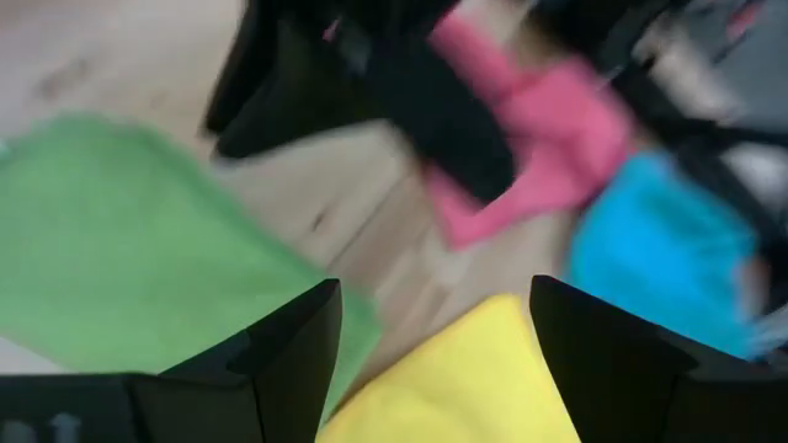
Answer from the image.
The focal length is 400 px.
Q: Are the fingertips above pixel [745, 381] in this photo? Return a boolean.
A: True
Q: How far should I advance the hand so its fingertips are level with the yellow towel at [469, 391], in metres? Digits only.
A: 0.114
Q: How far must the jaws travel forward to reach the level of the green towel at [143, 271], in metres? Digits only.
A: 0.080
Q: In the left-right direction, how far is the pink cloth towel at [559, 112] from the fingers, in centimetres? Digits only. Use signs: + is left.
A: -12.4
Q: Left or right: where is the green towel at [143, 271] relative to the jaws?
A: left
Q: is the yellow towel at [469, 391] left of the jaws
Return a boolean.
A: False
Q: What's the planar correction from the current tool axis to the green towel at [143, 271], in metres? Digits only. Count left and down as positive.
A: 0.136, 0.033
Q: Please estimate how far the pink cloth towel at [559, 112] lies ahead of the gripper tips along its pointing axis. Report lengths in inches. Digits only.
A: 9.7
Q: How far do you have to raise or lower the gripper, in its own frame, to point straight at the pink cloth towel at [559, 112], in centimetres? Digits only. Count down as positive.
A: -3.1
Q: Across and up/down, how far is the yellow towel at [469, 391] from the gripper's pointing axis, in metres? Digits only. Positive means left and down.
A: -0.037, 0.138
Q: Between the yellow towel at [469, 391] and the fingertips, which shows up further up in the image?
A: The fingertips
